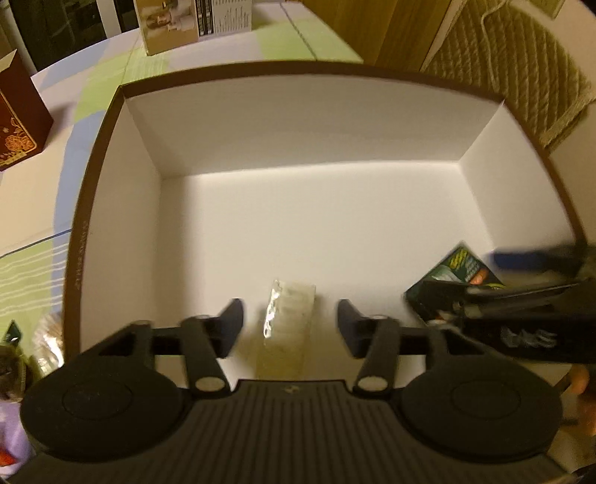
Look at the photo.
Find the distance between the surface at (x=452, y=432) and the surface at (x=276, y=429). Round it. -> 4 centimeters
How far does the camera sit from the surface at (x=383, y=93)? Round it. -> 19 centimeters
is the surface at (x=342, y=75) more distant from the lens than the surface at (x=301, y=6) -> no
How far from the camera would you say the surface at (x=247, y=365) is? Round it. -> 19 centimeters
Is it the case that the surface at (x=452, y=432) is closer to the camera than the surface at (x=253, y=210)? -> yes
